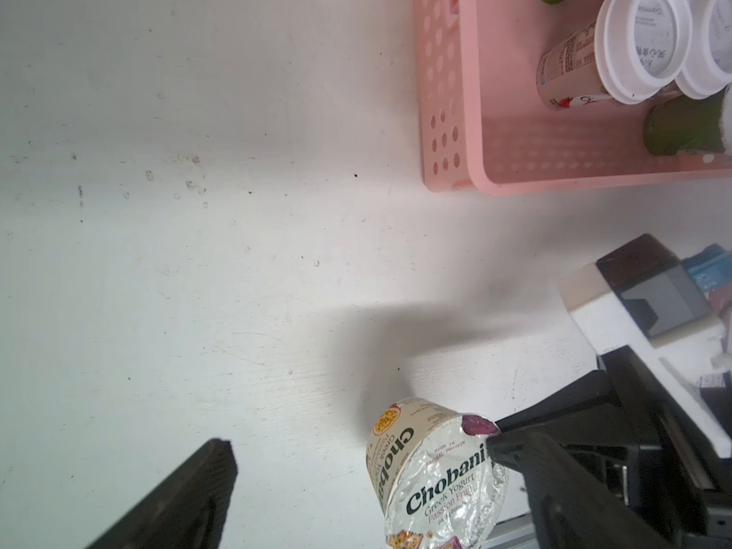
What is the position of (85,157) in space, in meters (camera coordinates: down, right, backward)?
(-0.063, -0.160, -0.193)

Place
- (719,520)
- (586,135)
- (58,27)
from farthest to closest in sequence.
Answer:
1. (586,135)
2. (58,27)
3. (719,520)

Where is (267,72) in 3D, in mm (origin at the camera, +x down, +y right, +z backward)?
(-123, -63, -212)

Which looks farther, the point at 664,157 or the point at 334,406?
the point at 664,157

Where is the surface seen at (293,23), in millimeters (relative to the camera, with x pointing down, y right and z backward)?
(-154, -47, -212)

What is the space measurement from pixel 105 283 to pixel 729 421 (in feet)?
1.128

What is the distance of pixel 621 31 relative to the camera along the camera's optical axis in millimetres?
197

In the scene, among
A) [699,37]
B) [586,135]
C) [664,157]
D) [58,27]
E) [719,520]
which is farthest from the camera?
[664,157]

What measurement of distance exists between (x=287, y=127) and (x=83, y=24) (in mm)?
115

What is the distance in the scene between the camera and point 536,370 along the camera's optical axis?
0.308 meters

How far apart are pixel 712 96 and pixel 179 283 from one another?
1.398ft

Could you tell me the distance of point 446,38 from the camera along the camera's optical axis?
0.190 m

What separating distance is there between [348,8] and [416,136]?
0.299ft

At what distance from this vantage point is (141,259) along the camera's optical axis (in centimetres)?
20.6

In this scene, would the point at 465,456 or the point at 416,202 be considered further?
the point at 416,202

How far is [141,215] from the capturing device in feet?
0.668

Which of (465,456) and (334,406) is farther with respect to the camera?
(334,406)

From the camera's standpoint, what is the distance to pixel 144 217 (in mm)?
204

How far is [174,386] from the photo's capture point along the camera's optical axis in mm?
221

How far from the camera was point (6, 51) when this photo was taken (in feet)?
0.583

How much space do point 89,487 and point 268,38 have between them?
29.0 centimetres

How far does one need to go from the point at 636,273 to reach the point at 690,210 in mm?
325

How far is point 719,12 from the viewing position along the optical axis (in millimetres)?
218
